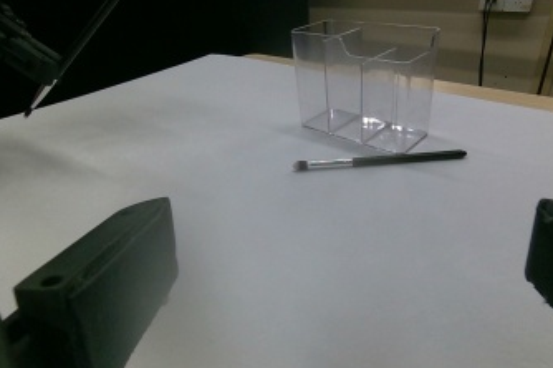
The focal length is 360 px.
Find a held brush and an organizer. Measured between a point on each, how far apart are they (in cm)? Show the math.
Held brush: at (73, 48), depth: about 31.2 cm
Organizer: at (365, 80), depth: about 31.3 cm
Difference across the image: about 25.7 cm
Depth difference = 31.3 - 31.2 = 0.1 cm
Total distance = sqrt(difference across the image^2 + depth difference^2) = sqrt(25.7^2 + 0.1^2) = 25.7 cm
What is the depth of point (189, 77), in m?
0.590
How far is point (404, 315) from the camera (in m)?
0.193
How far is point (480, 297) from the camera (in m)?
0.198
